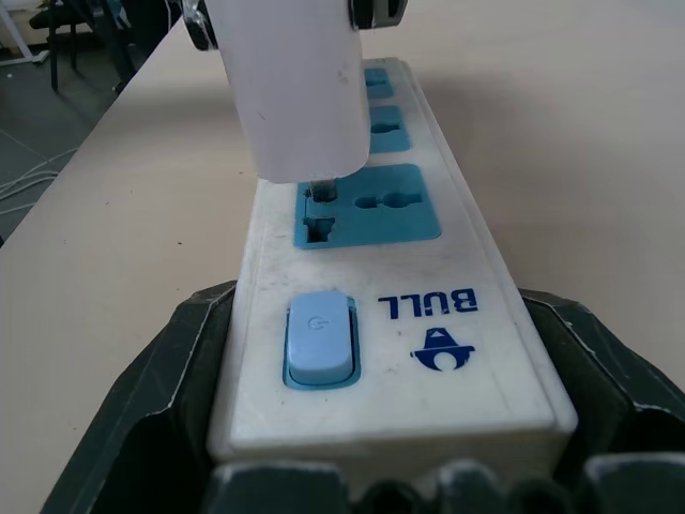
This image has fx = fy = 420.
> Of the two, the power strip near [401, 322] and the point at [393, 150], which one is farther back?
point at [393, 150]
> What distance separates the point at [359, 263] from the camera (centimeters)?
8.3
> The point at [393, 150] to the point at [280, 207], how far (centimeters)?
3.8
